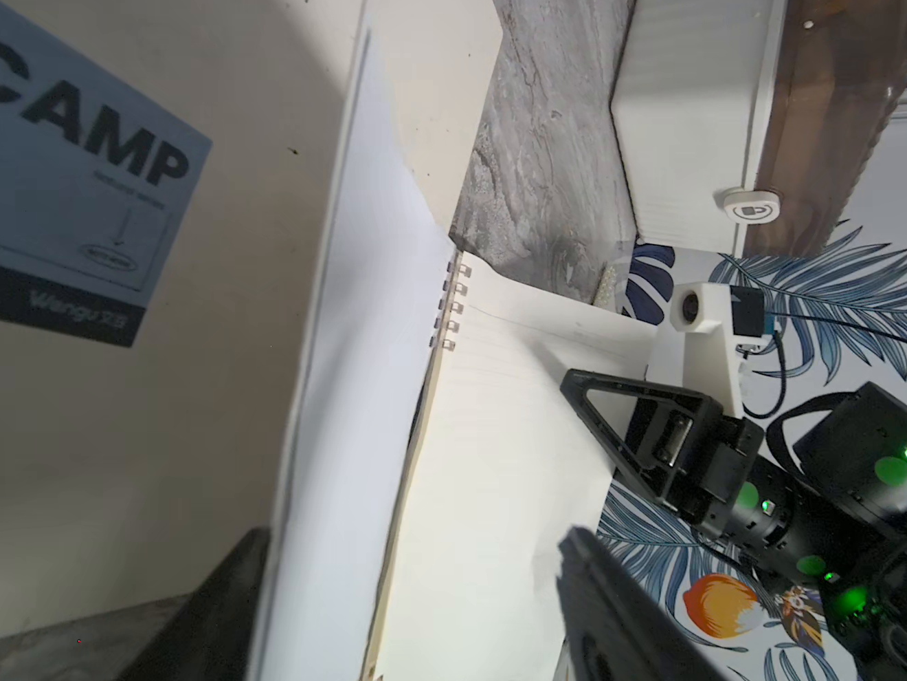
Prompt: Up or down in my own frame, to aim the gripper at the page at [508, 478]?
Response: down

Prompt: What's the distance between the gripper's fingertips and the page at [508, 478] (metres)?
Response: 0.234 m

